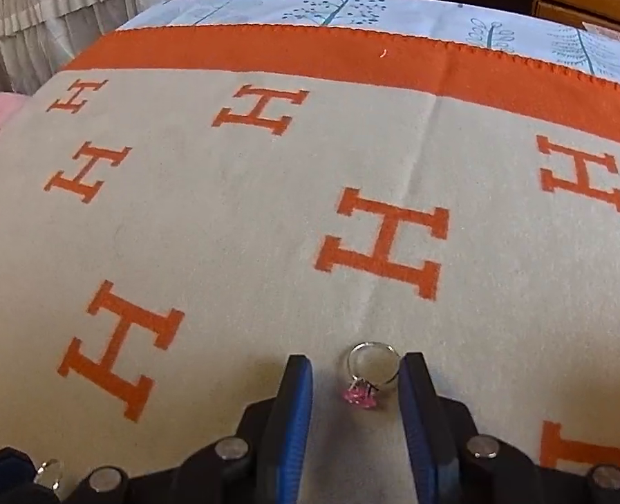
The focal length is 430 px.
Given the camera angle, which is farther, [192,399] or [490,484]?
[192,399]

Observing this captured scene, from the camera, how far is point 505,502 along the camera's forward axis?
58 millimetres

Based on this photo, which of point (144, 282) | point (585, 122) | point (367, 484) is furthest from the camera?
point (585, 122)

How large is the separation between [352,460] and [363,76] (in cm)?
20.9

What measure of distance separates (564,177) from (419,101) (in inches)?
3.48

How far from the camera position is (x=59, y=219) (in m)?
0.193

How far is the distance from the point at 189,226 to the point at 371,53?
0.169 metres

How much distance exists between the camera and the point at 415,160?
186 millimetres

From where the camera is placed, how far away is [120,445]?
121 millimetres

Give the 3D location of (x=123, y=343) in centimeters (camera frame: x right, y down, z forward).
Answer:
(-7.0, 3.4, 14.5)

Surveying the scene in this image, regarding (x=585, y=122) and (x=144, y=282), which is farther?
(x=585, y=122)

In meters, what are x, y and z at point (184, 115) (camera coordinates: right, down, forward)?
(-0.076, -0.080, 0.234)

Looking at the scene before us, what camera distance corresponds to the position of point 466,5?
1.031 feet

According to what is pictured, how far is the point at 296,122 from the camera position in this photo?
21.3 cm

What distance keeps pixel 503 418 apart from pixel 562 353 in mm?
33

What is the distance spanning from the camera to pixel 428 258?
152mm

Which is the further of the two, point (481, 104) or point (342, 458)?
point (481, 104)

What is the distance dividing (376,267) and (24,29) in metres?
1.664

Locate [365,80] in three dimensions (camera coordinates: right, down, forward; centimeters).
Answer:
(3.1, -10.1, 23.4)

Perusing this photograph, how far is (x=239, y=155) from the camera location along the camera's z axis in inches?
7.93

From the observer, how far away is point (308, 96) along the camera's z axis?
22.9 cm

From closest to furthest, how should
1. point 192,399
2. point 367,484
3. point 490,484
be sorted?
point 490,484
point 367,484
point 192,399

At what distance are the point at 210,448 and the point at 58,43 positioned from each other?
1.541 metres
